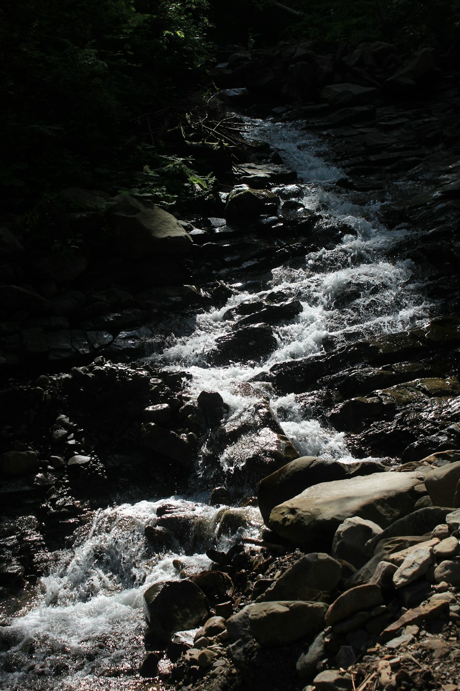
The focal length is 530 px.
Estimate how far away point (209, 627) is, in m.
3.818
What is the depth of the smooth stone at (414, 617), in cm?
255.5
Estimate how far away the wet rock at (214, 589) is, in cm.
429.7
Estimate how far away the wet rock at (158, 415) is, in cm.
668.4
